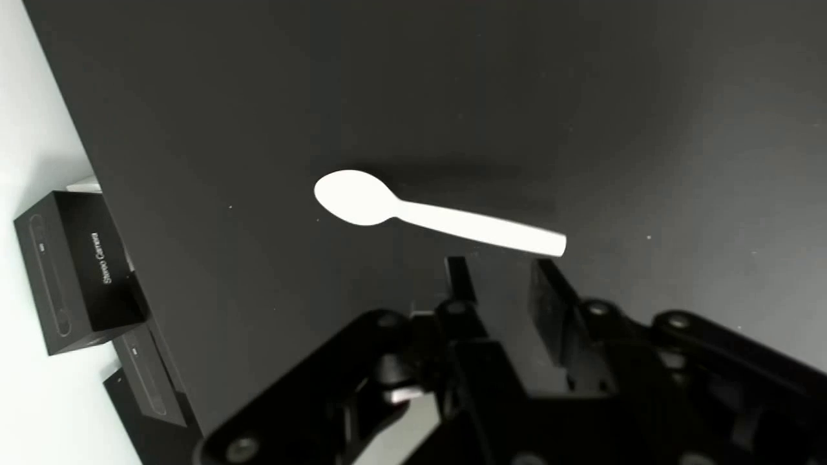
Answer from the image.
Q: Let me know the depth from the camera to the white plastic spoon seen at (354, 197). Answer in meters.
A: 0.277 metres.
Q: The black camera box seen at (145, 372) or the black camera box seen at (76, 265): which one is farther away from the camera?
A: The black camera box seen at (145, 372).
